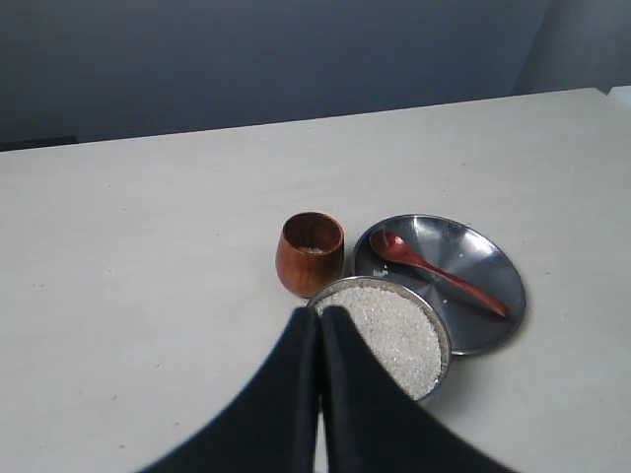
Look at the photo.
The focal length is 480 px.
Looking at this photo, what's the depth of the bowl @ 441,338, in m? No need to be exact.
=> around 0.45m
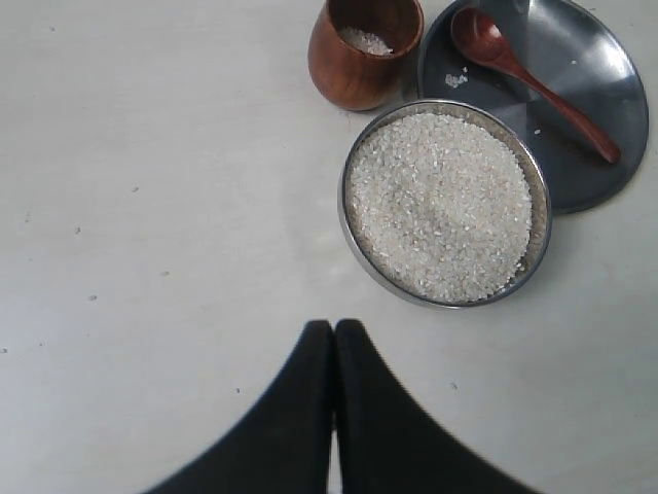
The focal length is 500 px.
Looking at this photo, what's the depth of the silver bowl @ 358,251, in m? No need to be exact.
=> around 0.30m
